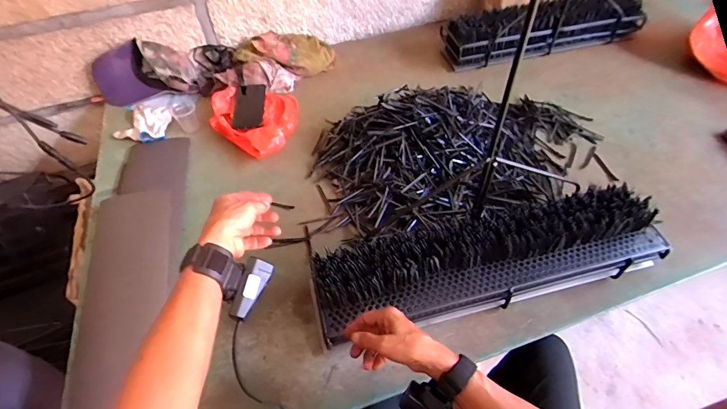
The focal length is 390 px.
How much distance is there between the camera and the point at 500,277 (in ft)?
2.12

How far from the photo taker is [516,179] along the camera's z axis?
838 millimetres

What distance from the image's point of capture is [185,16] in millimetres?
1064

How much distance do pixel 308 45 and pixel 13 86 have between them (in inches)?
32.70

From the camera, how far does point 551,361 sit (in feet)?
2.35

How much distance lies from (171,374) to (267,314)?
0.37 meters

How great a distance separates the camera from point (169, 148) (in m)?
0.94

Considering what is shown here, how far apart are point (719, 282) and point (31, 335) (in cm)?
189.6

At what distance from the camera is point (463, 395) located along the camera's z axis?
457 millimetres

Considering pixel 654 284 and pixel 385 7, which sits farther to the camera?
pixel 385 7

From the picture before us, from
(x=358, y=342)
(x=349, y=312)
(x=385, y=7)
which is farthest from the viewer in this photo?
(x=385, y=7)

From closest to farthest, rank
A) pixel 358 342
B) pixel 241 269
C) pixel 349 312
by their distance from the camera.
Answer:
pixel 241 269
pixel 358 342
pixel 349 312

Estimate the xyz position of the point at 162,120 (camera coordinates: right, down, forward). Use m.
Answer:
(-0.523, -0.219, 1.008)

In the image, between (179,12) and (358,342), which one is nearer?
(358,342)

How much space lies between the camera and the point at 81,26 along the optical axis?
1023 mm

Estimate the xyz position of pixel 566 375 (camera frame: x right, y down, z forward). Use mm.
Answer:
(371, 312, 708)

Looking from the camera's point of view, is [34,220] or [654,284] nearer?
[654,284]

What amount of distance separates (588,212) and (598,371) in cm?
73.7

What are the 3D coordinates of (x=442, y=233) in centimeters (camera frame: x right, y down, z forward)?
(13.1, 4.9, 64.4)

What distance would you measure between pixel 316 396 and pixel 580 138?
82.3 cm

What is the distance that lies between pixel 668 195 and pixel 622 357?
571 mm

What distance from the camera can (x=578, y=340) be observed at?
46.69 inches

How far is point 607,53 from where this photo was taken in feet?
3.40
